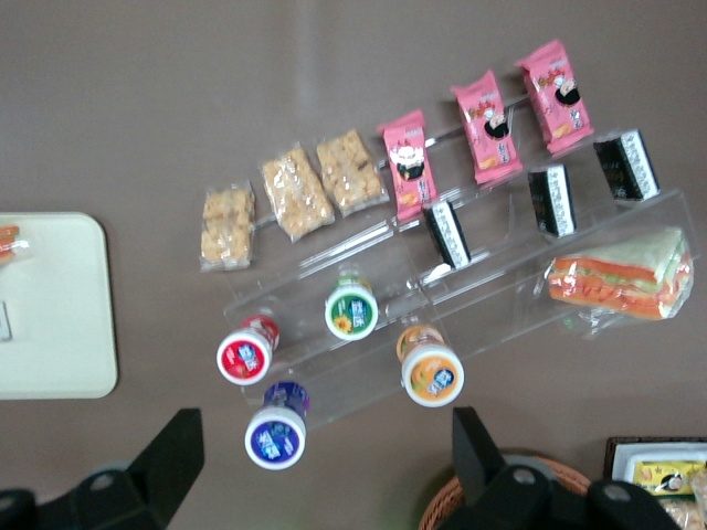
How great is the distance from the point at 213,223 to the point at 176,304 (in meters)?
0.14

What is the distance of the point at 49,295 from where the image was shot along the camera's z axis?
60.0 centimetres

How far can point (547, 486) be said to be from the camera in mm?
93

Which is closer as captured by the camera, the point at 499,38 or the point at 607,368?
the point at 499,38

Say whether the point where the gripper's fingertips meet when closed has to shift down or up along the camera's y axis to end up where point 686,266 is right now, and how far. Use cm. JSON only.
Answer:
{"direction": "up", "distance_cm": 5.2}

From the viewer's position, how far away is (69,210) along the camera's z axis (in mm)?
585

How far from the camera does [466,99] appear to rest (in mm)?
511

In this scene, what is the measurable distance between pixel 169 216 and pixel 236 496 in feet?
1.42

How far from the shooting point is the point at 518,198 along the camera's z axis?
0.59 metres

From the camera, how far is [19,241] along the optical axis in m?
0.59

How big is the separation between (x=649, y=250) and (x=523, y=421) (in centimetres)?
35.1

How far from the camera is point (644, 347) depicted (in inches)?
24.51

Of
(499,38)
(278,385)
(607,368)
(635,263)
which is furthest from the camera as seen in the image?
(607,368)

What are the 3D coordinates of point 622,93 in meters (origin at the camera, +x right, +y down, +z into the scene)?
(0.357, -0.233, 0.569)

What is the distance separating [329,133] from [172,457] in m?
0.52

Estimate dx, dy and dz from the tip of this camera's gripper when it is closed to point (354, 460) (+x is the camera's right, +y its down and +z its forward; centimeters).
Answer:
(0.3, 24.3, 48.8)

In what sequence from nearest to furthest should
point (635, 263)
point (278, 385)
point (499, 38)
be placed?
point (635, 263)
point (278, 385)
point (499, 38)

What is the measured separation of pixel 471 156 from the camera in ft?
1.91

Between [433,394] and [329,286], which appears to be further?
[329,286]

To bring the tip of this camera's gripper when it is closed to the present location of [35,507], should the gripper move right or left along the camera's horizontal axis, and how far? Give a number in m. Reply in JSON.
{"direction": "left", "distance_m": 0.062}

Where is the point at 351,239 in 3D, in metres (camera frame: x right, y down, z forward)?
(-0.009, -0.037, 0.594)

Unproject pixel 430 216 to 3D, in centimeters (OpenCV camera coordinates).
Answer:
(7.7, -5.2, 45.8)

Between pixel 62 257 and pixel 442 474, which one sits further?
pixel 442 474

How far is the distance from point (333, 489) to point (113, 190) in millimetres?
543

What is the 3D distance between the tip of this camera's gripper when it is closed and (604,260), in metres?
0.34

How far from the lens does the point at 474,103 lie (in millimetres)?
510

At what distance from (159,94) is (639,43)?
643mm
